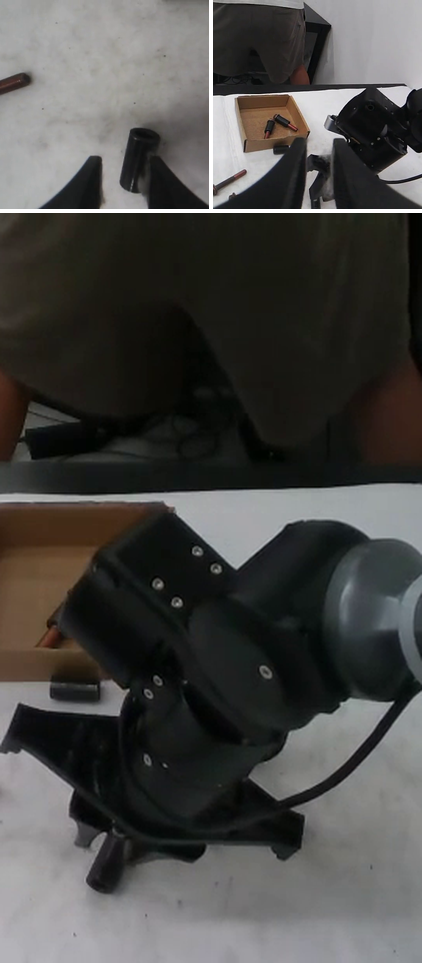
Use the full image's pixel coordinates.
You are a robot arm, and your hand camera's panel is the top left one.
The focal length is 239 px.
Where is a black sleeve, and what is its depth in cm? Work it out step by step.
Position in the image: (138, 159)
Endpoints: (132, 192), (146, 129)
Size in the image = √((146 − 132)² + (192 − 129)²) = 65 px
Actual size ≈ 3.7 cm
Depth = focal length × actual size ÷ size in the image = 239 × 3.7 ÷ 65 = 13.6 cm
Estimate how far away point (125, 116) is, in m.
0.146
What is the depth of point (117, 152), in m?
0.153
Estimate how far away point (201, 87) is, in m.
0.126
